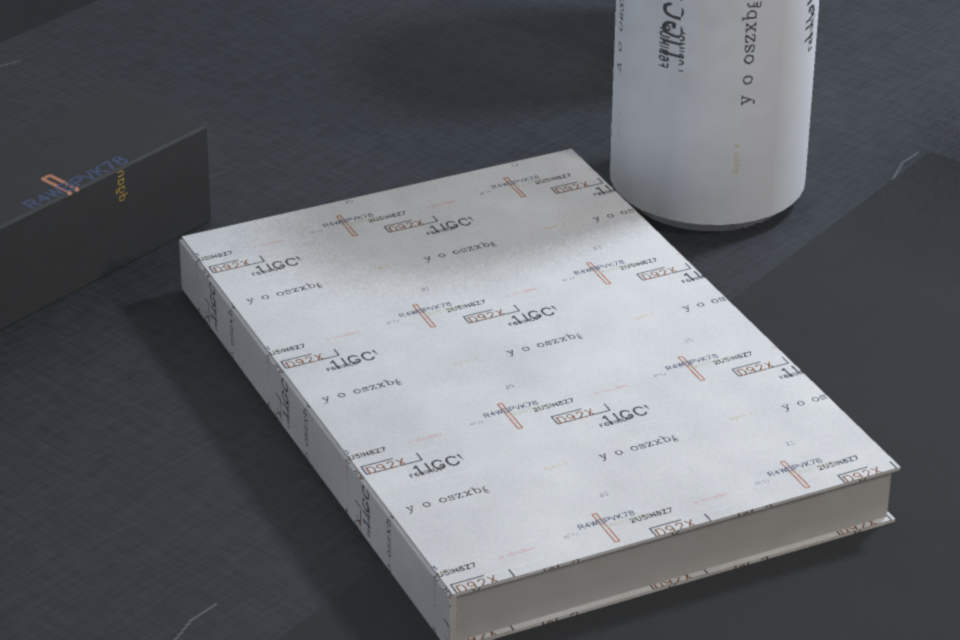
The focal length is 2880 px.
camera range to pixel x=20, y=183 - 92cm
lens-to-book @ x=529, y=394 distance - 85cm
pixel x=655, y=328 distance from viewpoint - 88cm
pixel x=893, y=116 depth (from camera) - 104cm
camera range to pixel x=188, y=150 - 95cm
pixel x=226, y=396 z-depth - 88cm
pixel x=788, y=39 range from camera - 93cm
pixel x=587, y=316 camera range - 88cm
